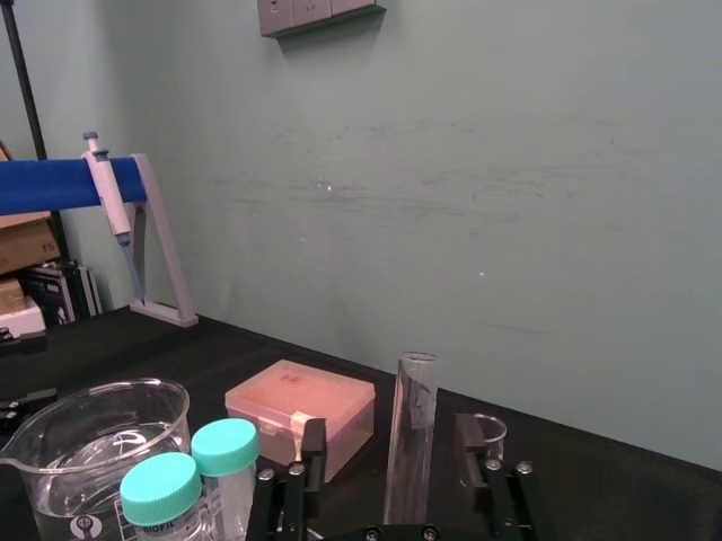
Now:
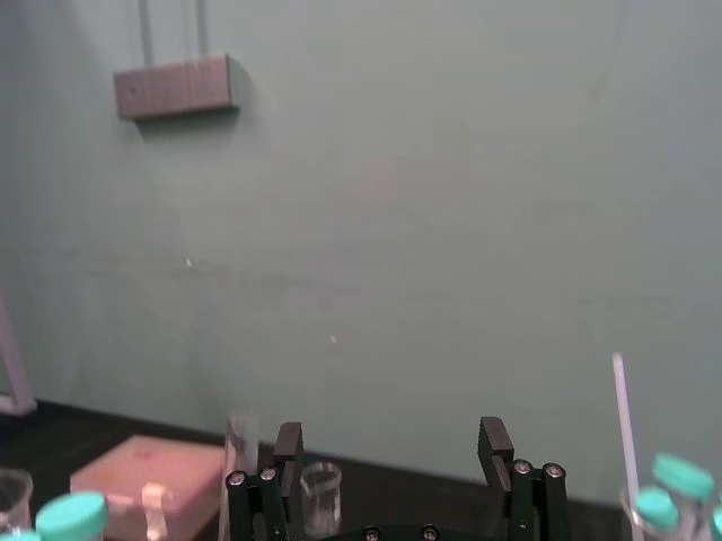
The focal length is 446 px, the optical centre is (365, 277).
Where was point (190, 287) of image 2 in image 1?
[330, 214]
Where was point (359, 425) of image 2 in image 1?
[505, 369]
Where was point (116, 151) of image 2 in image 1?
[260, 73]
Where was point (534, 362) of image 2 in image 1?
out of view
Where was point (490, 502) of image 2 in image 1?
[700, 489]
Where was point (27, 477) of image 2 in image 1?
[184, 393]
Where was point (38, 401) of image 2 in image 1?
[199, 316]
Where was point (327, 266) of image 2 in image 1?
[479, 191]
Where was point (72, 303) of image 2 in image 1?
[225, 228]
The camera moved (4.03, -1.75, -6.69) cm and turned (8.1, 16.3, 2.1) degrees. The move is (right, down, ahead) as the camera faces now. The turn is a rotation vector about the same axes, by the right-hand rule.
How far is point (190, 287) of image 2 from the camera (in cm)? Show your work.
Same point in image 1: (330, 214)
Lens distortion: small
With the camera's turn undone = (330, 214) rotated by (-8.1, -16.3, -2.1) degrees = (195, 280)
Shift in y = 280 - 287 = -7 px, too small to triangulate
Depth ≈ 92.8 cm
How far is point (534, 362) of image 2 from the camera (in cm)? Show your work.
Same point in image 1: out of view, so can't triangulate
Depth ≈ 72.2 cm
